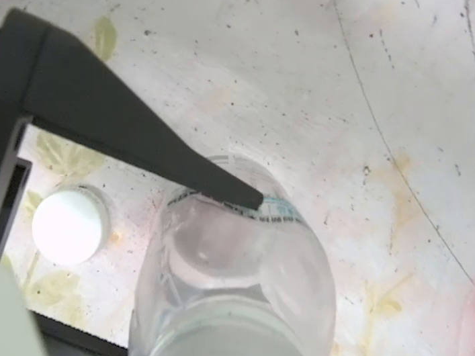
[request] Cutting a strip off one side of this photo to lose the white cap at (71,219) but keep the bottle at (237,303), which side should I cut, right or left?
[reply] left
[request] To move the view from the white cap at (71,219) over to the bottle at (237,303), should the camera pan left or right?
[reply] right
